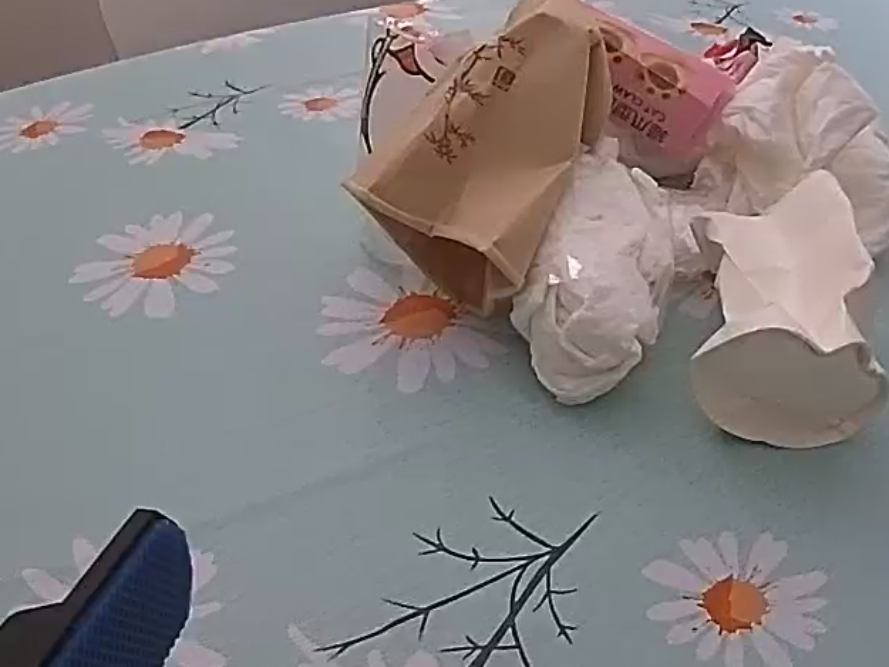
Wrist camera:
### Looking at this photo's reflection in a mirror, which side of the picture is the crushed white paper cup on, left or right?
left

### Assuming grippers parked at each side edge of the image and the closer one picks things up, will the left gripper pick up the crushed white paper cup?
no

